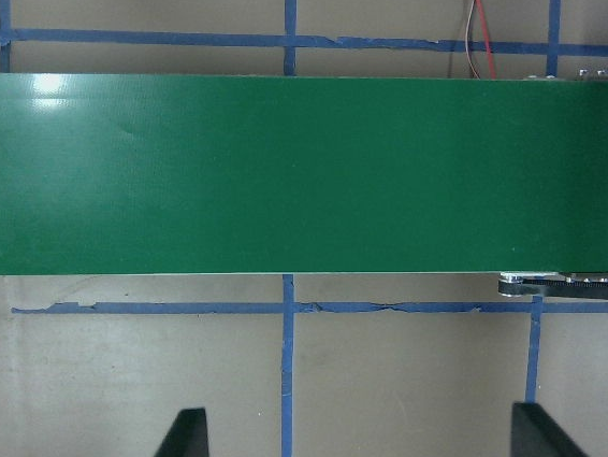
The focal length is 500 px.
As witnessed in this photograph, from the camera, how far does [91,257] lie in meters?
0.379

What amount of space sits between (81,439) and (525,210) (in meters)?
0.445

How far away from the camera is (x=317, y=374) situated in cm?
46.7

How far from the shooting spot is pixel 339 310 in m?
0.460

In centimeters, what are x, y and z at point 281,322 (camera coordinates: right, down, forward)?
(-2.0, 8.7, 46.1)

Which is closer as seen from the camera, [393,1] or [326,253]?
[326,253]

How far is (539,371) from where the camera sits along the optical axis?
471 mm

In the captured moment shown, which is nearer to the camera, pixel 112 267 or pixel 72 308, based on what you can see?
pixel 112 267

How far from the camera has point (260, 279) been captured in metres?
0.456

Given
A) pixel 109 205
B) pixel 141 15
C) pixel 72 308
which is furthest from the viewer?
pixel 72 308

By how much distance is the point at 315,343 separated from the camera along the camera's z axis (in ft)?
1.520

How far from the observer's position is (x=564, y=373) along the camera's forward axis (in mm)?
472

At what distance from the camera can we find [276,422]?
471 mm

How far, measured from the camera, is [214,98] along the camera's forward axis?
0.369 m

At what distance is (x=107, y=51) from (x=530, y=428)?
0.429m

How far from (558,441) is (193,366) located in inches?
15.35

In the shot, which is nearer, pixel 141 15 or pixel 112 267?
pixel 112 267

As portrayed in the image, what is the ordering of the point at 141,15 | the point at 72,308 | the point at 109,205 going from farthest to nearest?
the point at 72,308 → the point at 141,15 → the point at 109,205

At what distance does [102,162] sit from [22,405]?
0.256 m

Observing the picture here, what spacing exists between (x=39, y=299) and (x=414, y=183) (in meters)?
0.346

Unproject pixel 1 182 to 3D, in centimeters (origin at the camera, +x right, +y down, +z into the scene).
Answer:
(-22.2, -3.4, 37.3)

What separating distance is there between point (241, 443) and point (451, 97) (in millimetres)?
363

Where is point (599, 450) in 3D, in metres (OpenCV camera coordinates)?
(0.296, 0.221, 0.481)
